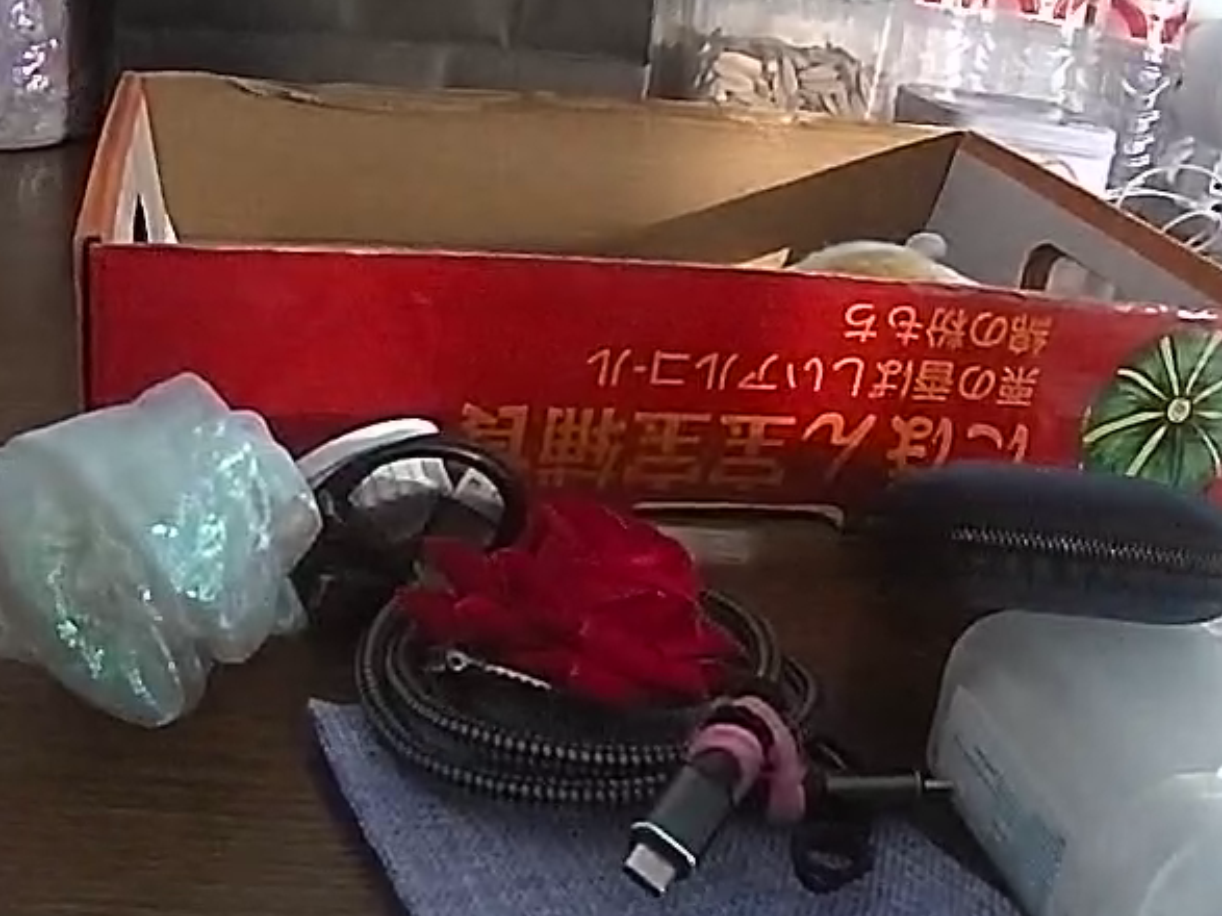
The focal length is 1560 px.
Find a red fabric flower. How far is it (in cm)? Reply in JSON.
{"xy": [594, 600], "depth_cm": 28.2}
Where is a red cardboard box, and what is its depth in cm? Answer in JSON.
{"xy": [558, 280], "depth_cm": 35.1}
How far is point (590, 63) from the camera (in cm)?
70.6
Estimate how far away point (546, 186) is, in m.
0.568
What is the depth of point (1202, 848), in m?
0.216
